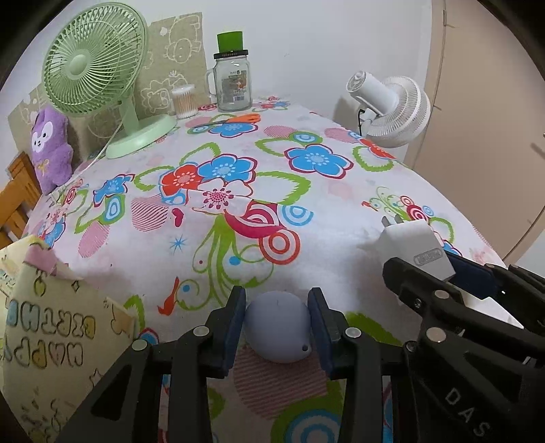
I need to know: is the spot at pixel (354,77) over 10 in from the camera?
Yes.
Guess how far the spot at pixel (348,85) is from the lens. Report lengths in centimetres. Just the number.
50.2
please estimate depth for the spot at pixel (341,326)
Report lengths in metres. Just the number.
0.081
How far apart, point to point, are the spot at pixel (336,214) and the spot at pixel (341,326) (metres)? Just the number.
0.118
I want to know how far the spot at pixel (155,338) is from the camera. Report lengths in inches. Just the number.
4.5
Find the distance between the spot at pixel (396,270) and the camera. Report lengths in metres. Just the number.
0.098
